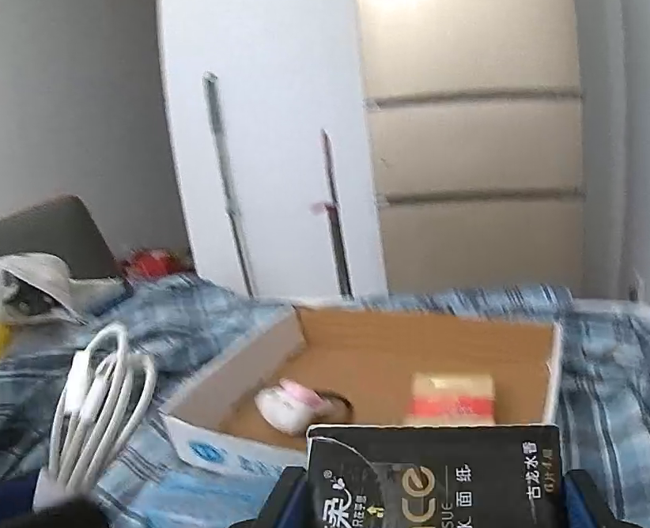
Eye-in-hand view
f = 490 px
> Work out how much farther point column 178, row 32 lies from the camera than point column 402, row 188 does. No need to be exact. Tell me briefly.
0.6 meters farther.
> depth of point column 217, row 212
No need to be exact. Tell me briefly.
2.0 meters.
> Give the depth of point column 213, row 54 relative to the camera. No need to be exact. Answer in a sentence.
It's 1.8 meters away.
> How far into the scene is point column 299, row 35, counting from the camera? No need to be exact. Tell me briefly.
1.6 meters from the camera.
